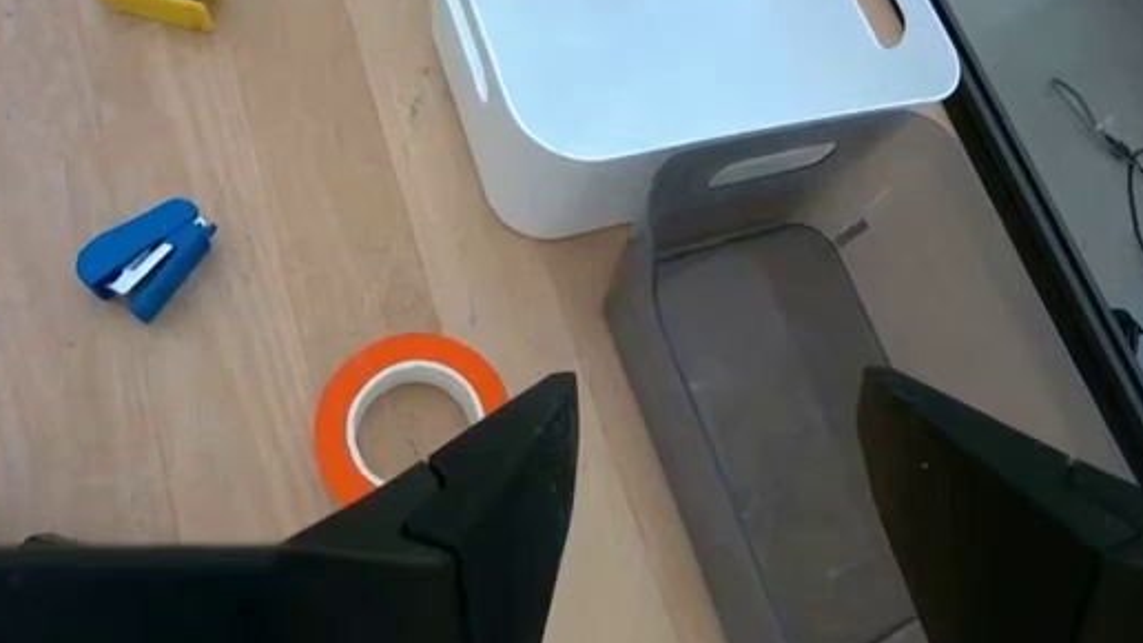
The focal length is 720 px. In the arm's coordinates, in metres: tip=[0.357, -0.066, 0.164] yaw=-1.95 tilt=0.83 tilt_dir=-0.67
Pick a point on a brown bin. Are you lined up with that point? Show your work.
Brown bin: at (778, 382)
Going straight down, the gripper lands at: (533, 514)
Gap right in the picture ≈ 0.103 m
Gap up in the picture ≈ 0.058 m
Picture right, in the arm's axes = (cos(yaw), sin(yaw)) = (cos(-1.95), sin(-1.95)) = (-0.370, -0.929)
Picture up, in the arm's axes = (-sin(yaw), cos(yaw)) = (0.929, -0.370)
Move = gap right × picture right + gap up × picture up = 0.103 × (-0.370, -0.929) + 0.058 × (0.929, -0.370) = (0.016, -0.117) m
New position = tip + move = (0.357, -0.066) + (0.016, -0.117) = (0.373, -0.183) m
Distance to move = √(0.016² + (-0.117)²) = 0.118 m
Lined up (within 0.02 m)? 0.118 ≥ 0.02, so no
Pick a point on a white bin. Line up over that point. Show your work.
White bin: at (667, 25)
Going straight down, the gripper lands at: (533, 514)
Gap right in the picture ≈ 0.050 m
Gap up in the picture ≈ 0.232 m
Picture right, in the arm's axes = (cos(yaw), sin(yaw)) = (cos(-1.95), sin(-1.95)) = (-0.370, -0.929)
Picture up, in the arm's axes = (-sin(yaw), cos(yaw)) = (0.929, -0.370)
Move = gap right × picture right + gap up × picture up = 0.050 × (-0.370, -0.929) + 0.232 × (0.929, -0.370) = (0.197, -0.132) m
New position = tip + move = (0.357, -0.066) + (0.197, -0.132) = (0.554, -0.198) m
Distance to move = √(0.197² + (-0.132)²) = 0.237 m
Already lined up (within 0.02 m)? 0.237 ≥ 0.02, so no
